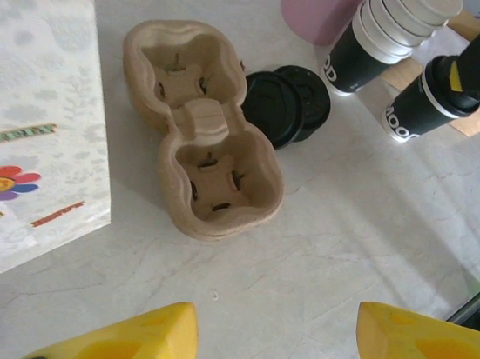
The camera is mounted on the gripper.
[request] Moving the brown two-well pulp carrier at pixel [205, 130] horizontally to reach the dark-walled cup at pixel [415, 113]: right or left?
[1] left
[2] right
[reply] 2
[request] To reach where the dark-walled cup at pixel [415, 113] sits, must the brown two-well pulp carrier at pixel [205, 130] move closer to the camera or farther from the camera?
[1] farther
[2] closer
[reply] 1
